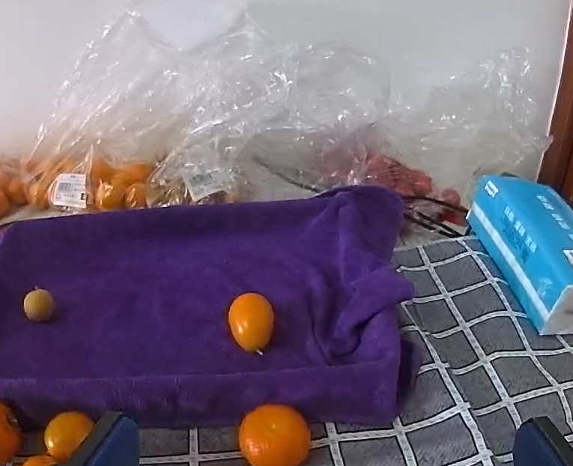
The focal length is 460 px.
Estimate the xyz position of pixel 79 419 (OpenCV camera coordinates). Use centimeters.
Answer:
(-12.6, 10.6, 23.9)

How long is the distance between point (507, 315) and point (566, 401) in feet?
0.287

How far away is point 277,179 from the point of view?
0.462 meters

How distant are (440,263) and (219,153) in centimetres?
23.2

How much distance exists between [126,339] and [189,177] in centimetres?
18.5

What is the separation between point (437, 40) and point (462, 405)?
17.81 inches

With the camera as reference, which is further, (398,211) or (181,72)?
(181,72)

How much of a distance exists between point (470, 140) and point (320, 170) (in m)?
0.186

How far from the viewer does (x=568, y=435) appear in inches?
9.37

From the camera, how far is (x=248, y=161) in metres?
0.448

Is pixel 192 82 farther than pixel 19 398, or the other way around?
pixel 192 82

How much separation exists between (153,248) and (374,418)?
0.256 m

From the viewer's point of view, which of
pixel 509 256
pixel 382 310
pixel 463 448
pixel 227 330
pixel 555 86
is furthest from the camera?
pixel 555 86

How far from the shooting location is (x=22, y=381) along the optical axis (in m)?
0.245

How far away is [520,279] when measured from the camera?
1.129ft

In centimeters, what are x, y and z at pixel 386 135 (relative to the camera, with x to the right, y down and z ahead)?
(11.0, -11.0, 50.2)

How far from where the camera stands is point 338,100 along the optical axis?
0.396 metres

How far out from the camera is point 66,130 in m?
0.479

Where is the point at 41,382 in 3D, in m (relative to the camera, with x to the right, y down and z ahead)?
(-0.154, 0.087, 0.246)

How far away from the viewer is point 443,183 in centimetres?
49.1

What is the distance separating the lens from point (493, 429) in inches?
9.72

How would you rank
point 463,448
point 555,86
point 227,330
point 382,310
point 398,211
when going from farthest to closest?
1. point 555,86
2. point 398,211
3. point 227,330
4. point 382,310
5. point 463,448
